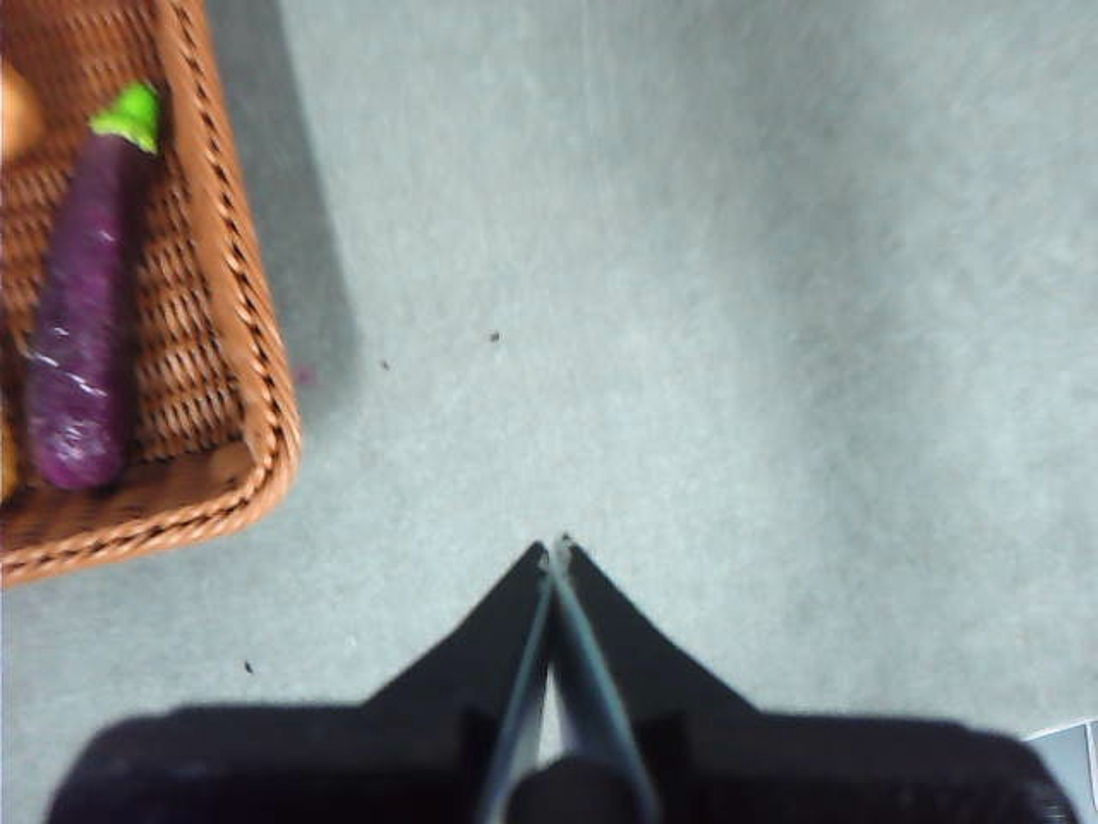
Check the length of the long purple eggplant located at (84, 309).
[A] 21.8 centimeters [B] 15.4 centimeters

[B]

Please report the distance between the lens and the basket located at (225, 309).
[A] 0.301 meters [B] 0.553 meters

[A]

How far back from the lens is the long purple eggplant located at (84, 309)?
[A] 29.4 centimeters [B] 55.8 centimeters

[A]

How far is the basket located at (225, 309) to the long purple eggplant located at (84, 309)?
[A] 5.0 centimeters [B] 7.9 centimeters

[A]

